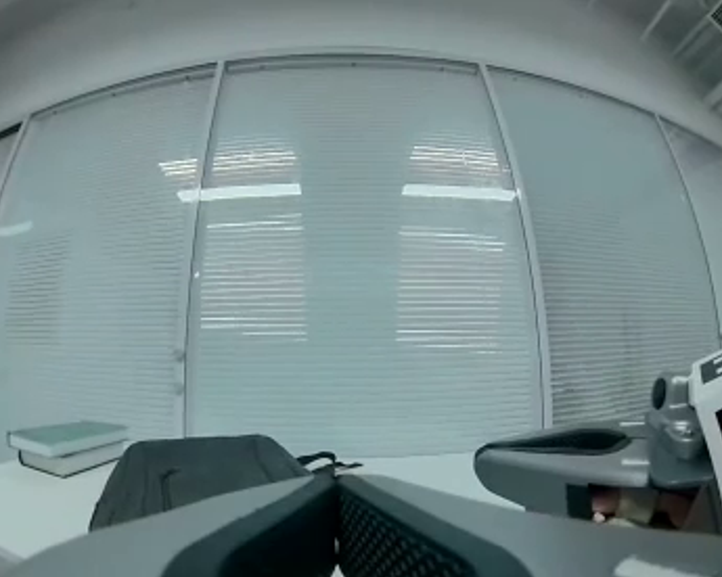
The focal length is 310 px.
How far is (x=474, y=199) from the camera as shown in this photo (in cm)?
106.3

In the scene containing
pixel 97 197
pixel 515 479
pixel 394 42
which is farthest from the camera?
pixel 394 42

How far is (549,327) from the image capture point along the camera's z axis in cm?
96.0

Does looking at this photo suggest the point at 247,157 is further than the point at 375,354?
Yes

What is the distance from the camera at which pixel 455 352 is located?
0.923 meters

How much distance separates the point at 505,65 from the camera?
1267 mm

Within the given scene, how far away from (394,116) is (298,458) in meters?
1.214

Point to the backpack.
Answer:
[193,477]

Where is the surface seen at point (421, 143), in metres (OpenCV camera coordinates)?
(0.224, -0.532, 1.114)

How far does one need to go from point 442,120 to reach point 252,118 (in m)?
0.721

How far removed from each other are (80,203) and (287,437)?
46.99 inches

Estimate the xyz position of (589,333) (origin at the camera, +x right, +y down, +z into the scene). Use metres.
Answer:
(0.788, 0.137, 0.968)

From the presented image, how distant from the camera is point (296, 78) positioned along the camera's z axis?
1.176 m

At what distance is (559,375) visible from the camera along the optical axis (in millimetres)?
921

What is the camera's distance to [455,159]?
110.3cm

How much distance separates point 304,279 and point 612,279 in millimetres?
1110

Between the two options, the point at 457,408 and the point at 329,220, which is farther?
the point at 329,220

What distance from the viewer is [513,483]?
15.3 centimetres
